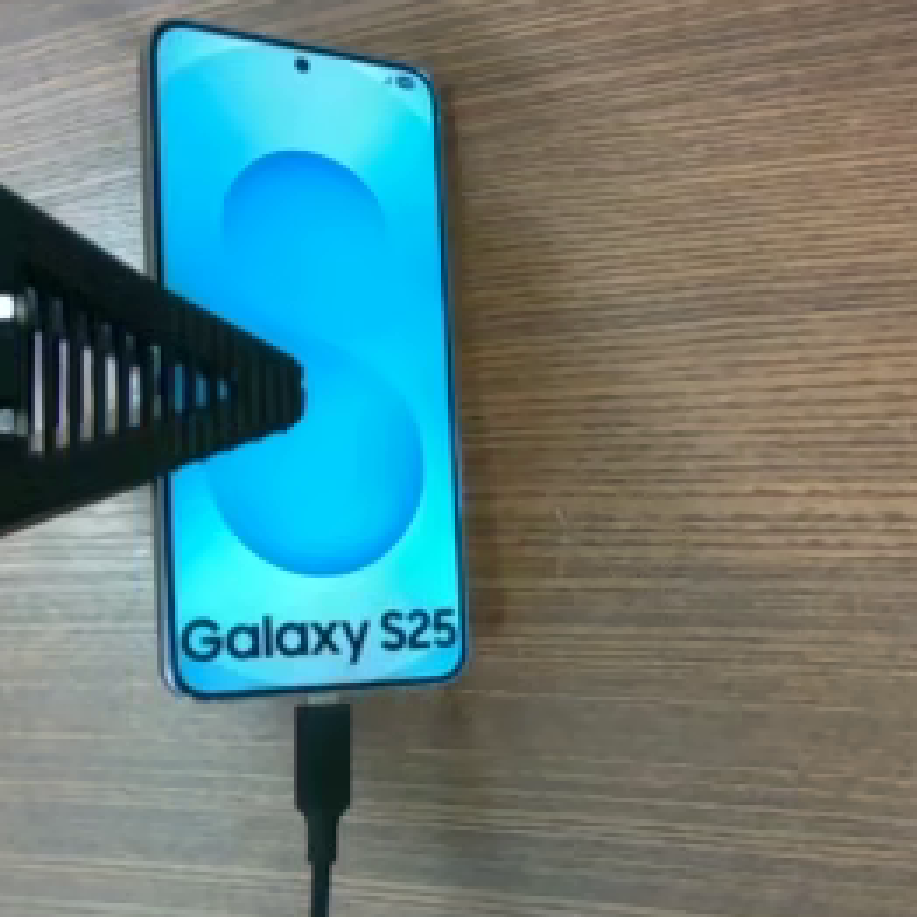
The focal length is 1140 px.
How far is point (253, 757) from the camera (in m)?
0.296
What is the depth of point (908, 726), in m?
0.240
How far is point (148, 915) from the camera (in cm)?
30.8
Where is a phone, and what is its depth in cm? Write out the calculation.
Position in the image: (295, 187)
Opposite edges: (292, 42), (317, 686)
Size in the image = √((317 − 292)² + (686 − 42)²) = 644 px
True size ≈ 14.3 cm
Depth = focal length × true size ÷ size in the image = 1140 × 14.3 ÷ 644 = 25.3 cm
